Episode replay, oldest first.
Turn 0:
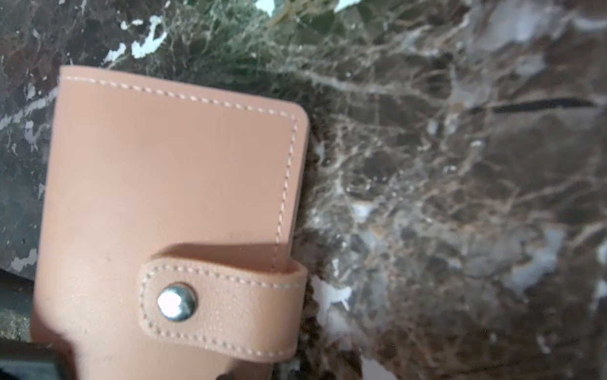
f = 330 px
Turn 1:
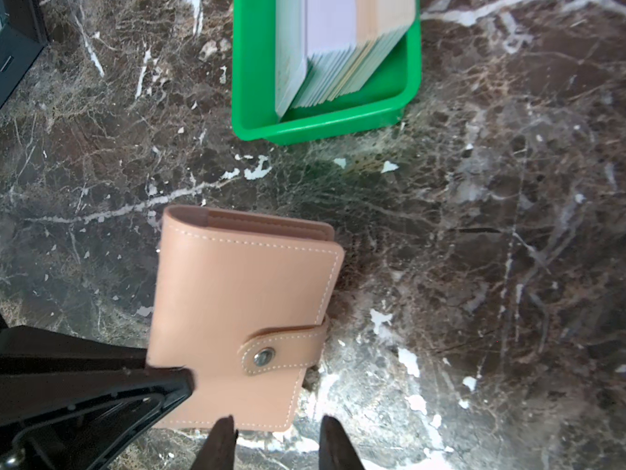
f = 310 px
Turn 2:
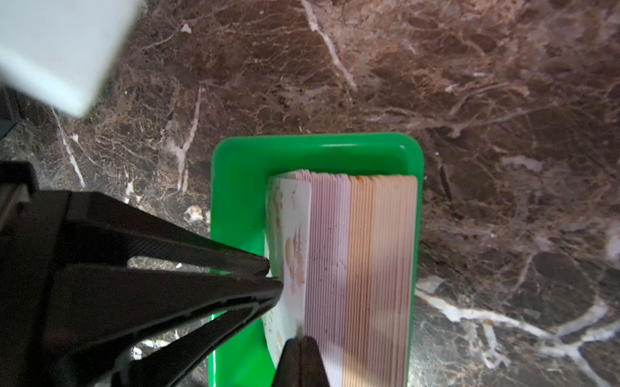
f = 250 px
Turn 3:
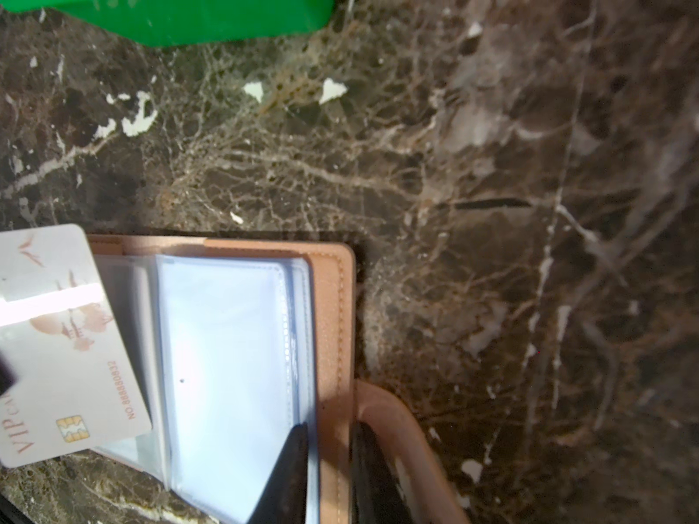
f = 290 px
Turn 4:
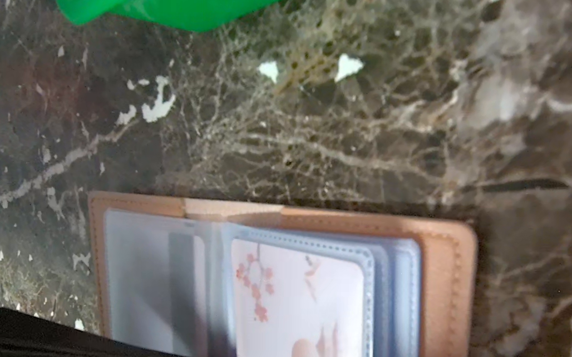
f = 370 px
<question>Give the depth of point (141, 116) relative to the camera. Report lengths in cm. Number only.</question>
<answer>16.9</answer>
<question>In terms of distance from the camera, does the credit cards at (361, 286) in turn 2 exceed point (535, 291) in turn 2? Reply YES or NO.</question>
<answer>NO</answer>
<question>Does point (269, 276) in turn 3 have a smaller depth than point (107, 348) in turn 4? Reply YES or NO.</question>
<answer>YES</answer>
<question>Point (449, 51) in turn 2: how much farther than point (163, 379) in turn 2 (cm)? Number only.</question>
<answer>4.3</answer>
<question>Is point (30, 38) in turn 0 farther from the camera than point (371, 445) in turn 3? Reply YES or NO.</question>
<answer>YES</answer>
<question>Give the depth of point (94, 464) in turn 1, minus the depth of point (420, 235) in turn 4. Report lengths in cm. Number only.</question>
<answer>3.1</answer>
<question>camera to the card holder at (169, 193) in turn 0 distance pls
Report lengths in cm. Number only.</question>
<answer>8.6</answer>
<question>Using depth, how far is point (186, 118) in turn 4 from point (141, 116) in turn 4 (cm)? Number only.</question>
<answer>2.8</answer>
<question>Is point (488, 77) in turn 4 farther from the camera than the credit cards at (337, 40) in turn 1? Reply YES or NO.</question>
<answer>NO</answer>
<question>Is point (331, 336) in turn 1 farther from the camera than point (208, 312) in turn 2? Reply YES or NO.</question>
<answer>YES</answer>
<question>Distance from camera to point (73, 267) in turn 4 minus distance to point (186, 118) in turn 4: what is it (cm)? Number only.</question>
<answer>5.8</answer>
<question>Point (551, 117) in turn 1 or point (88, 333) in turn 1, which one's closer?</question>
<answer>point (551, 117) in turn 1</answer>
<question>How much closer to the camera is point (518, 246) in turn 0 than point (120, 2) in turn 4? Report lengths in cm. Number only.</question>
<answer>2.4</answer>
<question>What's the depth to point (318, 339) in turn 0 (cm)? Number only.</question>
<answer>9.4</answer>
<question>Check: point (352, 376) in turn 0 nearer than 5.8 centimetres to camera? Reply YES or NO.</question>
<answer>NO</answer>
